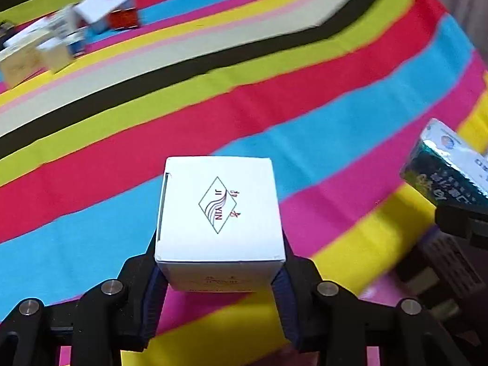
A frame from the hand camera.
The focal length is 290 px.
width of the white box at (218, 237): 4.5 centimeters.
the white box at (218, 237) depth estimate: 9.7 centimeters.
